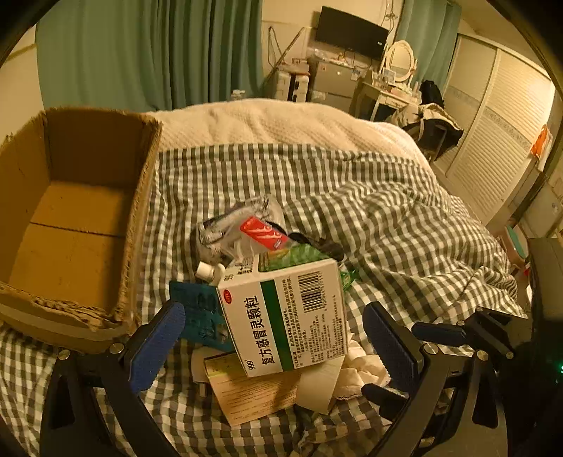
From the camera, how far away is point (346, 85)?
59.51 inches

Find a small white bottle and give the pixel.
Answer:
(210, 270)

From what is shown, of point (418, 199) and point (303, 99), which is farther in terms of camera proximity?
point (303, 99)

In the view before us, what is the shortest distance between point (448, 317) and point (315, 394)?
0.172 meters

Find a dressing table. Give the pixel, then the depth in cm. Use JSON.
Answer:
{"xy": [393, 88], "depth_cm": 152.6}

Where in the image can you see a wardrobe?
(493, 140)

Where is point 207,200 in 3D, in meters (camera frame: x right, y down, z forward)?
(-0.109, -0.068, 0.342)

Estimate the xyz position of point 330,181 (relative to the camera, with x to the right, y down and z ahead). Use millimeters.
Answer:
(109, -113, 389)

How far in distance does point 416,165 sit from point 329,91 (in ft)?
5.367

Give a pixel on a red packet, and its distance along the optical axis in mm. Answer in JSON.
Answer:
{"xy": [264, 231], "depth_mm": 242}

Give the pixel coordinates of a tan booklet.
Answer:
[250, 390]

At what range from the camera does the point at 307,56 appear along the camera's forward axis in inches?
59.59

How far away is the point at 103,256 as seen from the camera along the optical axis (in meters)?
0.220

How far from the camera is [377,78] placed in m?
1.537

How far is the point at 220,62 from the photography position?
154.5cm

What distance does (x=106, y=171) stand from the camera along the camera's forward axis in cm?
25.7

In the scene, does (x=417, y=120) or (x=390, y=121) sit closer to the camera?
(x=417, y=120)

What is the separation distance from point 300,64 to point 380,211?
1.907 meters

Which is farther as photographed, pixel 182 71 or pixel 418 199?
pixel 182 71

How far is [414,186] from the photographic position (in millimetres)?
394

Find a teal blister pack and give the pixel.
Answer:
(197, 312)

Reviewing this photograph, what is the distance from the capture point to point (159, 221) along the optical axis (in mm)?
311

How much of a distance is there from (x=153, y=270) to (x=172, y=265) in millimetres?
29
